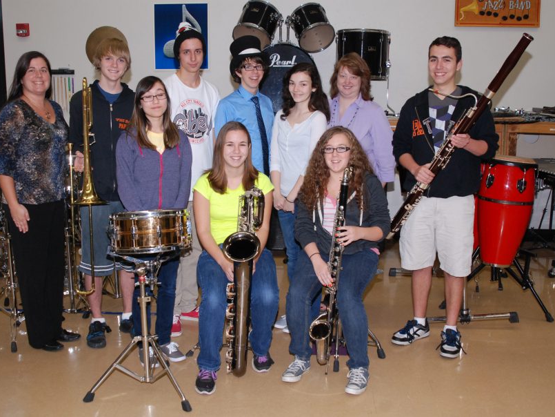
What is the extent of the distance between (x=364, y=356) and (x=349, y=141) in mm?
1223

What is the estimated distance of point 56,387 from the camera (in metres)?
2.52

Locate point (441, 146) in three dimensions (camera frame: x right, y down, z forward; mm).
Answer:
(990, -372, 2799)

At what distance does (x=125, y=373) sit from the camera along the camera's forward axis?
2.56 m

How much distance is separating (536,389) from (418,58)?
162 inches

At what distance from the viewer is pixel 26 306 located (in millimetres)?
2840

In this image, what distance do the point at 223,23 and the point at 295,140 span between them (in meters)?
3.22

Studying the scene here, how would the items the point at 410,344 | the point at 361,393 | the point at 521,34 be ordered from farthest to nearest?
the point at 521,34
the point at 410,344
the point at 361,393

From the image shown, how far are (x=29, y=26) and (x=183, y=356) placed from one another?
16.5 ft

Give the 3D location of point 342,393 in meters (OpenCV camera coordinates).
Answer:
(0.35, 0.99, 2.49)

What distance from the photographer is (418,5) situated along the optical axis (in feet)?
17.9

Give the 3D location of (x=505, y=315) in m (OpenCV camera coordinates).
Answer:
(1.64, 0.77, 3.34)

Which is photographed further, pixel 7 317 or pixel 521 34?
pixel 521 34

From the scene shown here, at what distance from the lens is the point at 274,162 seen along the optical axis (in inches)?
124

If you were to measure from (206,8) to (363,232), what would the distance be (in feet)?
13.6

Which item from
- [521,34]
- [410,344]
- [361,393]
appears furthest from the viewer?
[521,34]

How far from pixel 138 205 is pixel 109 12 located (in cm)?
408

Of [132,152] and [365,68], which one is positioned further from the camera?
[365,68]

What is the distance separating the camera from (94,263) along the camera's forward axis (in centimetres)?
303

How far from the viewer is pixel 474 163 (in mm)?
2907

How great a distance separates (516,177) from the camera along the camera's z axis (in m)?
3.20

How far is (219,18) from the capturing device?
5.61 m

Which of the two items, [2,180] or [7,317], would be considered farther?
[7,317]
